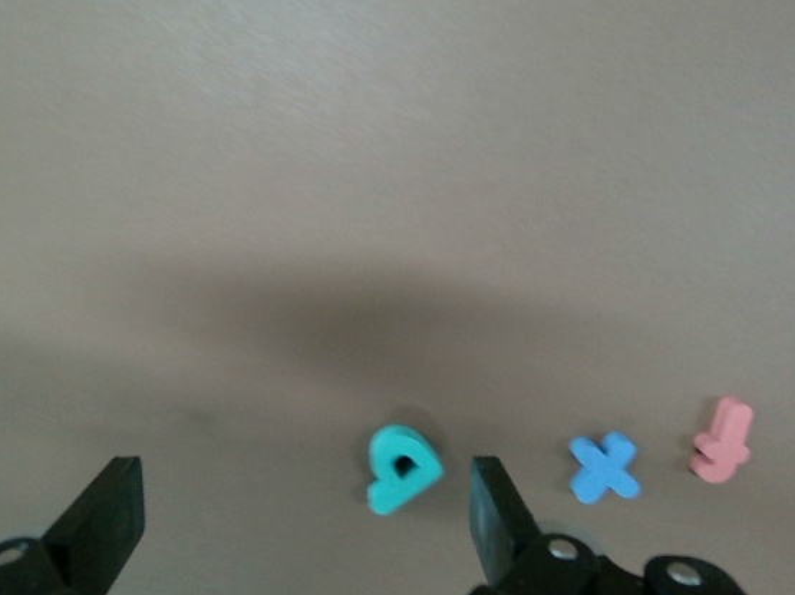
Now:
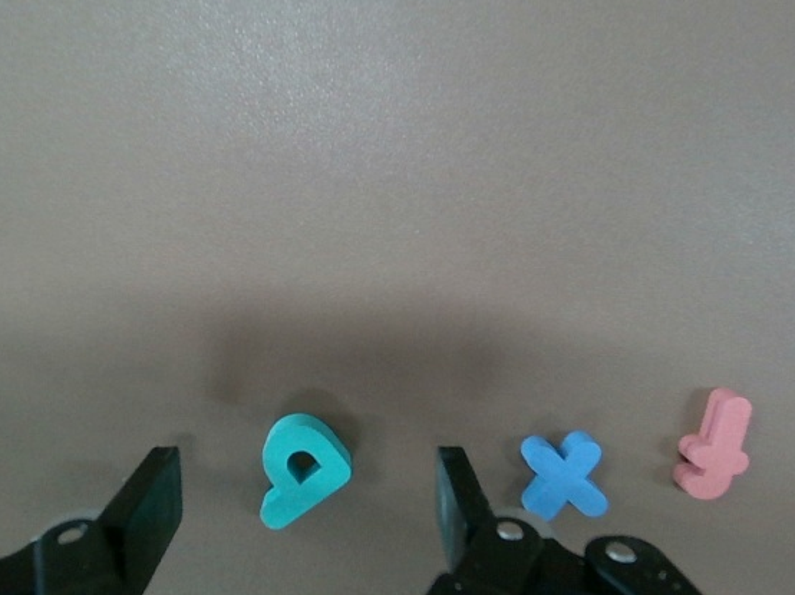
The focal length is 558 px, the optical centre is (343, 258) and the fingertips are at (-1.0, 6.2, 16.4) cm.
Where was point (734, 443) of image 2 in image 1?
[738, 440]
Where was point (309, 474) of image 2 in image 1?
[409, 472]
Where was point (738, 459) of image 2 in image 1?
[741, 452]
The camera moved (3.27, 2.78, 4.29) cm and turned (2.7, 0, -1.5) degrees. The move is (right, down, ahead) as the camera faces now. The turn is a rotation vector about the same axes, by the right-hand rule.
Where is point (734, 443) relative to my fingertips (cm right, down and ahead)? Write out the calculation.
Same point in image 1: (738, 440)
Lens distortion: small
Without the rotation = (738, 440) rotated by (-2.7, 0, 1.5) degrees = (739, 480)
Parallax in y = 480 - 443 = 37 px
Pixels from centre = 480 - 258 = 222 px
Depth = (focal length · move down - pixels from centre · move ahead) / parallax = (558 · 2.78 - 222 · 4.29) / 37 = (1551.24 - 952.38) / 37 = 598.86 / 37 = 16.2 cm
Right of the camera ≈ 11.5 cm
Down from the camera ≈ 5.5 cm
From the fingertips = (right, down, depth) - fingertips = (11.5, 5.5, 16.2) - (-1.0, 6.2, 16.4) = (12.5, -0.7, -0.2) cm
Between the fingers? no
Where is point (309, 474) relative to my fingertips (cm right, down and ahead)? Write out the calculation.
Same point in image 1: (409, 472)
Lens distortion: small
Without the rotation = (409, 472) rotated by (-2.7, 0, 1.5) degrees = (404, 504)
Parallax in x = 404 - 309 = 95 px
Pixels from centre = 404 - 343 = 61 px
Depth = (focal length · move right - pixels from centre · move ahead) / parallax = (558 · 3.27 - 61 · 4.29) / 95 = (1824.66 - 261.69) / 95 = 1562.97 / 95 = 16.5 cm
Right of the camera = (x - centre x) · depth / focal length = (309 - 343) · 16.5 / 558 = -1.0 cm
Down from the camera = (y - centre y) · depth / focal length = (474 - 258) · 16.5 / 558 = 6.4 cm
From the fingertips = (right, down, depth) - fingertips = (-1.0, 6.4, 16.5) - (-1.0, 6.2, 16.4) = (0.0, 0.2, 0.1) cm
Between the fingers? yes
